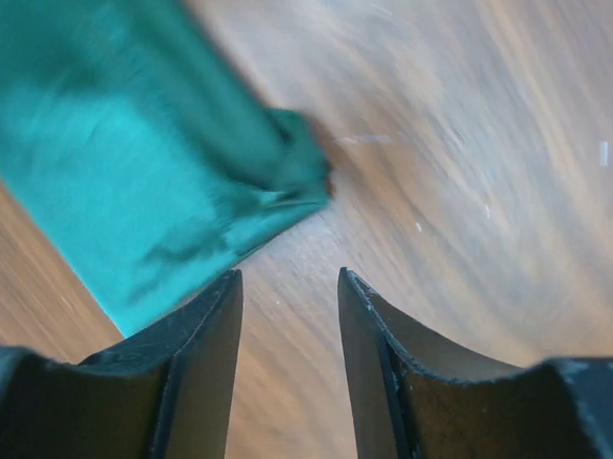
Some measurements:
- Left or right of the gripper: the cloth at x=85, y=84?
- Left.
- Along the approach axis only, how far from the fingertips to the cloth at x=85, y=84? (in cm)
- 15.5 cm.
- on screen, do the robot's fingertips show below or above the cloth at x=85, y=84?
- Below.
